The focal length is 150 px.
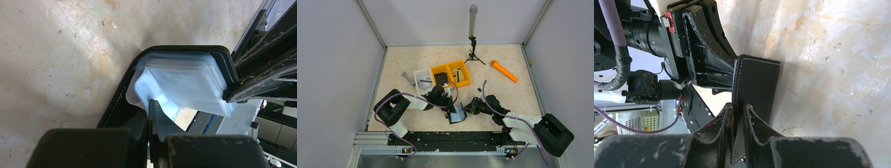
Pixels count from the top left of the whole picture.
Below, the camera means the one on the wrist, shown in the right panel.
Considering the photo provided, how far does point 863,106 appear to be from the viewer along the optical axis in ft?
0.39

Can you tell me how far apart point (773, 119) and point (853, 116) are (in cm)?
8.8

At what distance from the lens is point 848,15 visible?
127 millimetres

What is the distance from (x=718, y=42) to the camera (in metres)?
0.19

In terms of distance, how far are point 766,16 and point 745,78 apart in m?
0.11

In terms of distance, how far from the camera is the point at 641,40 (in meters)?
0.19

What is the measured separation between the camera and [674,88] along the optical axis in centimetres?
45.1

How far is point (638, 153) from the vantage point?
31 millimetres

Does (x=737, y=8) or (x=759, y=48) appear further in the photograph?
(x=737, y=8)

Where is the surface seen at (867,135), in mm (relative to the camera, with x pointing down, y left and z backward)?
(41, -98, -117)

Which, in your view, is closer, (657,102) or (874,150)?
(874,150)

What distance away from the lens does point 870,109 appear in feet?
0.38

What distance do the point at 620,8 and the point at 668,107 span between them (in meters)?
0.55

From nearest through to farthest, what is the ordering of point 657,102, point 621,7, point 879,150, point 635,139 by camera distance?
point 635,139 → point 879,150 → point 621,7 → point 657,102

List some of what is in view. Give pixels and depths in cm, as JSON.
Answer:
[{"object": "small red tag", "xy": [672, 25], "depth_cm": 14.8}]

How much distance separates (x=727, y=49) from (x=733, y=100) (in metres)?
0.08

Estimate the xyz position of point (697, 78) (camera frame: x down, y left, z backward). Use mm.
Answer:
(-7, 60, -201)

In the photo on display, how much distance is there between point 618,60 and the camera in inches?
5.56
